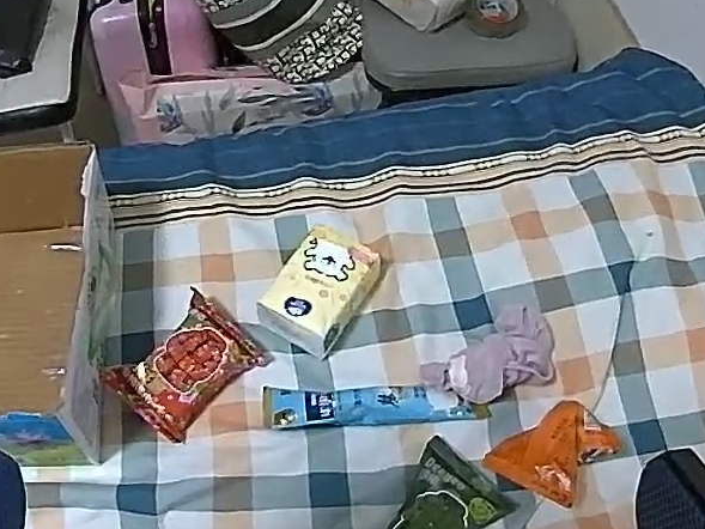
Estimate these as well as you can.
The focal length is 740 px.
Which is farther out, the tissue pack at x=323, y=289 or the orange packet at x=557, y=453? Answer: The tissue pack is the farther one.
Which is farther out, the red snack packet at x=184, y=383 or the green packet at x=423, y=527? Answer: The red snack packet is the farther one.
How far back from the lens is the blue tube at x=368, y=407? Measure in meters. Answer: Around 0.567 m.
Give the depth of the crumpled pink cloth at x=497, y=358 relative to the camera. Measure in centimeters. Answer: It's roughly 56.7 cm from the lens.
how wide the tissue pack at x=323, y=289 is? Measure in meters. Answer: My estimate is 0.074 m.
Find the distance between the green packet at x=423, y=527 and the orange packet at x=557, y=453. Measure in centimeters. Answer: Straight line: 12.0 cm.
